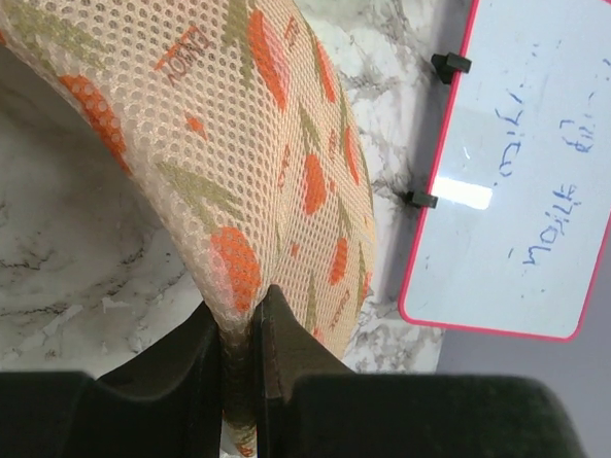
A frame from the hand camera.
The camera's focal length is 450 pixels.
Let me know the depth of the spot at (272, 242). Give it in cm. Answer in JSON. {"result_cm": 12.7}
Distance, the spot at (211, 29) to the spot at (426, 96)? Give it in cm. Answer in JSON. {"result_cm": 44.8}
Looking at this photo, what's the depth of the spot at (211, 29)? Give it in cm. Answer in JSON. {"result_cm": 11.5}
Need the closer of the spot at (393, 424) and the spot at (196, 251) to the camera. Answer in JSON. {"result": "spot at (393, 424)"}
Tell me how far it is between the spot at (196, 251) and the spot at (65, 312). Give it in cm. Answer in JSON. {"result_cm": 15.6}
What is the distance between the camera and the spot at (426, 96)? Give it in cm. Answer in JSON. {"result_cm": 52.1}
